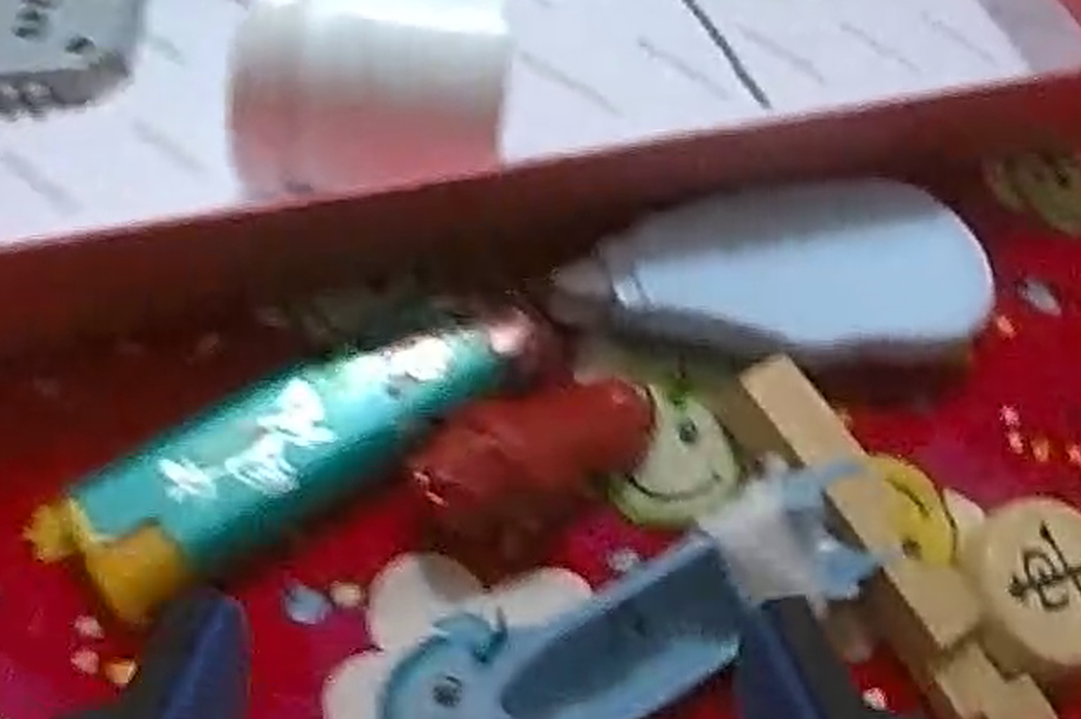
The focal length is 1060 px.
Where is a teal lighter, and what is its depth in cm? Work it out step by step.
Position in the image: (289, 464)
Endpoints: (83, 569), (520, 316)
Size in the image = √((520 - 83)² + (569 - 316)²) = 505 px
Physical size ≈ 7.7 cm
Distance from the camera = focal length × physical size / size in the image = 1060 × 7.7 / 505 = 16.2 cm
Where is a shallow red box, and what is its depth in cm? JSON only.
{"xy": [251, 272], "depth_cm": 16.2}
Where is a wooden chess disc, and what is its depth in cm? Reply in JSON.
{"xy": [1045, 586], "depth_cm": 14.9}
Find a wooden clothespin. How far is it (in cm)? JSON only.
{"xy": [891, 564], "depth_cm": 14.8}
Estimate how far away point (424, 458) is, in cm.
15.2
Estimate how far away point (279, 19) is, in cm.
15.8
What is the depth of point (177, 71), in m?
0.205
